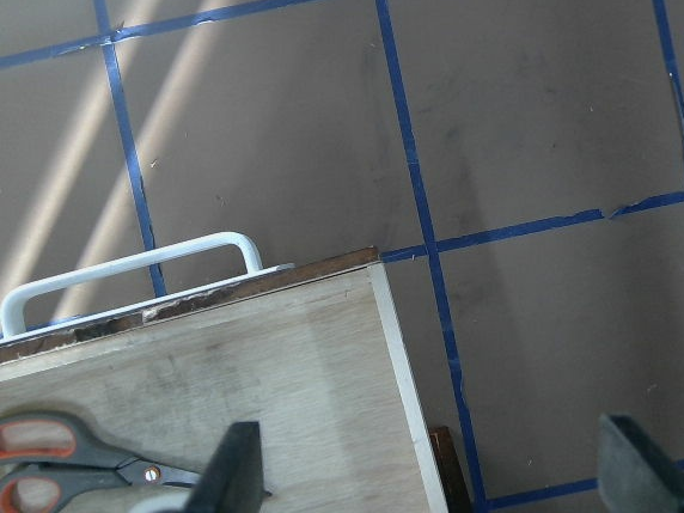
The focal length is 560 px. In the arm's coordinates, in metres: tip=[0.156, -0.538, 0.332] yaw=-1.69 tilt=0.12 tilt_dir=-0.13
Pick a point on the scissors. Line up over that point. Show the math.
Scissors: pixel (65, 462)
Where the gripper would land: (402, 301)
Gap right in the image ≈ -0.228 m
Gap up in the image ≈ -0.089 m
Image right, in the arm's axes = (cos(yaw), sin(yaw)) = (cos(-1.69), sin(-1.69)) = (-0.119, -0.993)
Image up, in the arm's axes = (-sin(yaw), cos(yaw)) = (0.993, -0.119)
Move = gap right · image right + gap up · image up = -0.228 · (-0.119, -0.993) + (-0.089) · (0.993, -0.119) = (-0.061, 0.237) m
Goal = tip + move = (0.156, -0.538) + (-0.061, 0.237) = (0.095, -0.301) m
Length of the move = √((-0.061)² + 0.237²) = 0.245 m
Lined up before the move (within 0.02 m)? 0.245 ≥ 0.02, so no
